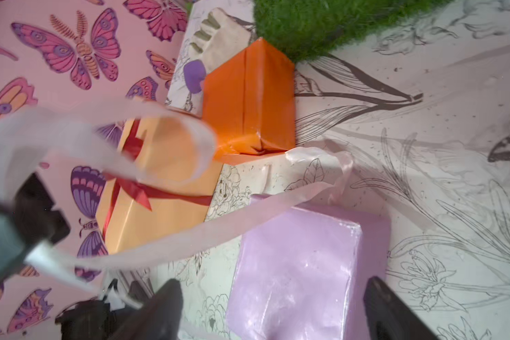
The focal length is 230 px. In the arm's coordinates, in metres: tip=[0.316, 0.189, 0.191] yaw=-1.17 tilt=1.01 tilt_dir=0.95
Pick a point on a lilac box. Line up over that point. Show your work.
Lilac box: at (309, 261)
Going straight down, the gripper lands at: (392, 267)
Offset right in the image ≈ -0.046 m
Offset up in the image ≈ 0.007 m
Image right, in the arm's axes = (cos(yaw), sin(yaw)) = (cos(-1.17), sin(-1.17)) = (0.390, -0.921)
Image up, in the arm's axes = (-sin(yaw), cos(yaw)) = (0.921, 0.390)
Move = offset right * image right + offset up * image up = -0.046 * (0.390, -0.921) + 0.007 * (0.921, 0.390) = (-0.011, 0.045) m
New position = tip + move = (0.316, 0.189) + (-0.011, 0.045) = (0.305, 0.234) m
Length of the move = sqrt((-0.011)^2 + 0.045^2) = 0.046 m
Lined up to begin with (within 0.02 m)? 0.046 >= 0.02, so no
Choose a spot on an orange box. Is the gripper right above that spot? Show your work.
Orange box: at (249, 114)
Going straight down, the gripper lands at: (392, 267)
Offset right in the image ≈ -0.122 m
Offset up in the image ≈ 0.167 m
Image right, in the arm's axes = (cos(yaw), sin(yaw)) = (cos(-1.17), sin(-1.17)) = (0.390, -0.921)
Image up, in the arm's axes = (-sin(yaw), cos(yaw)) = (0.921, 0.390)
Move = offset right * image right + offset up * image up = -0.122 * (0.390, -0.921) + 0.167 * (0.921, 0.390) = (0.106, 0.177) m
New position = tip + move = (0.316, 0.189) + (0.106, 0.177) = (0.422, 0.366) m
Length of the move = sqrt(0.106^2 + 0.177^2) = 0.206 m
Lined up (within 0.02 m)? 0.206 >= 0.02, so no
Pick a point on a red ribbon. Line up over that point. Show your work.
Red ribbon: at (139, 191)
Going straight down, the gripper lands at: (392, 267)
Offset right in the image ≈ -0.296 m
Offset up in the image ≈ 0.090 m
Image right, in the arm's axes = (cos(yaw), sin(yaw)) = (cos(-1.17), sin(-1.17)) = (0.390, -0.921)
Image up, in the arm's axes = (-sin(yaw), cos(yaw)) = (0.921, 0.390)
Move = offset right * image right + offset up * image up = -0.296 * (0.390, -0.921) + 0.090 * (0.921, 0.390) = (-0.033, 0.308) m
New position = tip + move = (0.316, 0.189) + (-0.033, 0.308) = (0.283, 0.497) m
Length of the move = sqrt((-0.033)^2 + 0.308^2) = 0.310 m
Lined up to begin with (within 0.02 m)? 0.310 >= 0.02, so no
